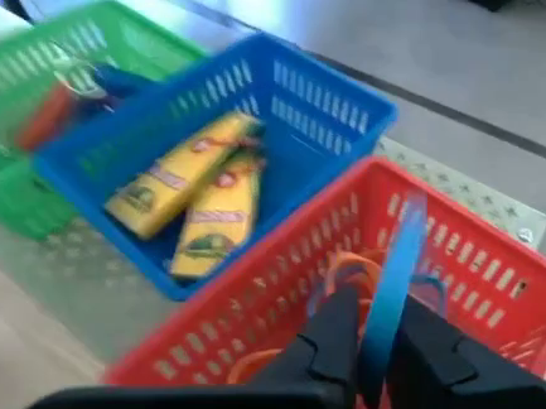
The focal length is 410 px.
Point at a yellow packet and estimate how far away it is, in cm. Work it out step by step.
Pixel: (145, 206)
Endpoints: (124, 223), (254, 118)
Size in pixels = √((254 − 124)² + (223 − 118)²) = 167 px
Actual size ≈ 9.5 cm
Depth = focal length × actual size ÷ size in pixels = 410 × 9.5 ÷ 167 = 23.3 cm
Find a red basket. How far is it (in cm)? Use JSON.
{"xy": [516, 297], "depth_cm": 18.2}
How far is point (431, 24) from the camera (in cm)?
228.1
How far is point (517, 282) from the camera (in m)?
0.179
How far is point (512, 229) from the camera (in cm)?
25.2
